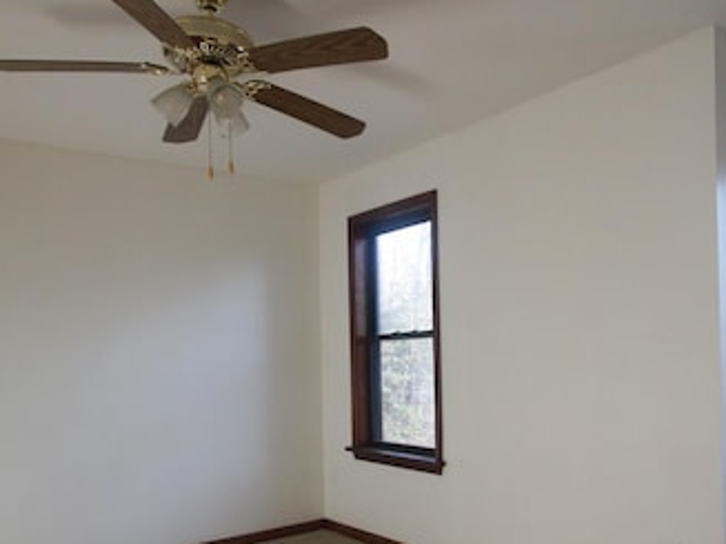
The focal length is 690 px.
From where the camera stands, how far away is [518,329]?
11.4 feet

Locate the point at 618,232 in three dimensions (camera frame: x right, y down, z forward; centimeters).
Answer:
(114, -17, 300)

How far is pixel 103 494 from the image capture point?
412cm

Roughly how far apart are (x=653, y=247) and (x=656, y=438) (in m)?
0.81

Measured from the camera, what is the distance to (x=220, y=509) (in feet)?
14.7

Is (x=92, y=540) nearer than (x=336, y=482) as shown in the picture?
Yes

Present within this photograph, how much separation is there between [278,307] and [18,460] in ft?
6.02

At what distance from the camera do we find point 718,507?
2.51 m

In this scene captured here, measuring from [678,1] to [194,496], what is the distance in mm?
3771

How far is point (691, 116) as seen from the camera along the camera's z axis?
2744 millimetres

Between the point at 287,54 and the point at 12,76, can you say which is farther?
the point at 12,76

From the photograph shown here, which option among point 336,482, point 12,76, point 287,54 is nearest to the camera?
point 287,54

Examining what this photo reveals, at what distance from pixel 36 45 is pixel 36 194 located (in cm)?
142

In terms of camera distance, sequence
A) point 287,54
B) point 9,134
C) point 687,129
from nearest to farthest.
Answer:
point 287,54 → point 687,129 → point 9,134

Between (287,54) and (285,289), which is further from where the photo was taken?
(285,289)

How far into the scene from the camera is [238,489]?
4.57 m

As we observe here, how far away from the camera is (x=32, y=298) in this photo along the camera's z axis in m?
4.07

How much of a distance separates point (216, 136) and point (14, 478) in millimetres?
2187

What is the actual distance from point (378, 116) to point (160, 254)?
169cm

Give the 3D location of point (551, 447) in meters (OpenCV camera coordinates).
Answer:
(0.93, 0.86, 3.24)

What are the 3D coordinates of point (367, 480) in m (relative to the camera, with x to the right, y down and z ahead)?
(0.04, 1.40, 4.52)

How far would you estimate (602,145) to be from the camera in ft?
10.2

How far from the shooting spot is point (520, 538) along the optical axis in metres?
3.37
